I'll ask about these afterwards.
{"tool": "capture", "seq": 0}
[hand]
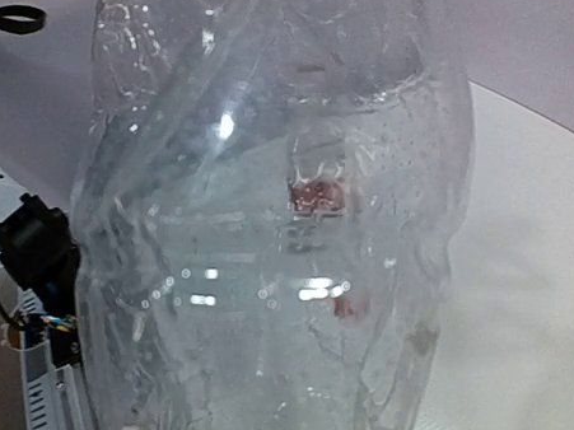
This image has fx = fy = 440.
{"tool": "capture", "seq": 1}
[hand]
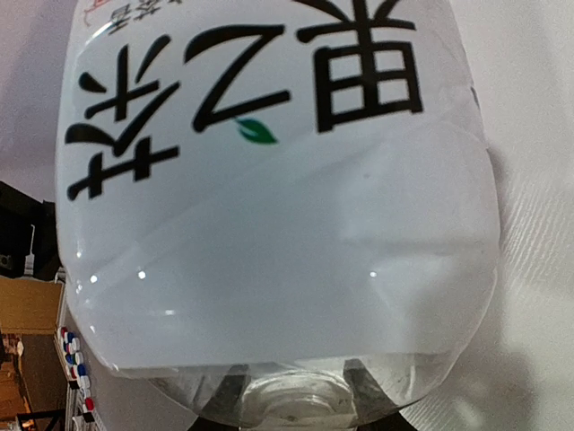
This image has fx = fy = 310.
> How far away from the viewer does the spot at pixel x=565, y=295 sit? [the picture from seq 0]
38.7 centimeters
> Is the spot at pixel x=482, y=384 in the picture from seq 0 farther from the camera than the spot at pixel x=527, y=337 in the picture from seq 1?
yes
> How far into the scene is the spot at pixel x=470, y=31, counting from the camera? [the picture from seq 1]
22.7 centimeters
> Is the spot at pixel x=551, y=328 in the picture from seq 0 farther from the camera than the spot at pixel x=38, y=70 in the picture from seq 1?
no
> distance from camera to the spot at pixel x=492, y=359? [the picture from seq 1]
18.9 centimeters
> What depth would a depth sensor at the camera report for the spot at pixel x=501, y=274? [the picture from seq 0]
42.7 centimeters
